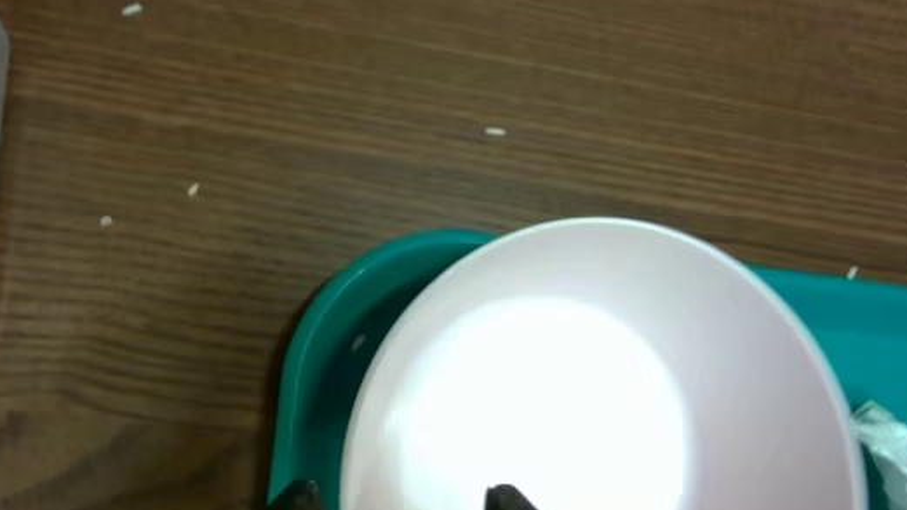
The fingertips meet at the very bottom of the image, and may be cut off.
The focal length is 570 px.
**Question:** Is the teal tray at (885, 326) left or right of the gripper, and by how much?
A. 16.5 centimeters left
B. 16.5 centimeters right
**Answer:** B. 16.5 centimeters right

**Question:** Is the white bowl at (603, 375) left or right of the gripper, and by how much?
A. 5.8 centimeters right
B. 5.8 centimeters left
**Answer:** A. 5.8 centimeters right

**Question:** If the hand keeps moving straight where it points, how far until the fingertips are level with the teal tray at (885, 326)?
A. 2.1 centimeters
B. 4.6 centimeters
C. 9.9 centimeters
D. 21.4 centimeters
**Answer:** C. 9.9 centimeters

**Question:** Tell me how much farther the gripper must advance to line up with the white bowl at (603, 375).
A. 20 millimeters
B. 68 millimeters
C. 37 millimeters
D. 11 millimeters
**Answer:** B. 68 millimeters

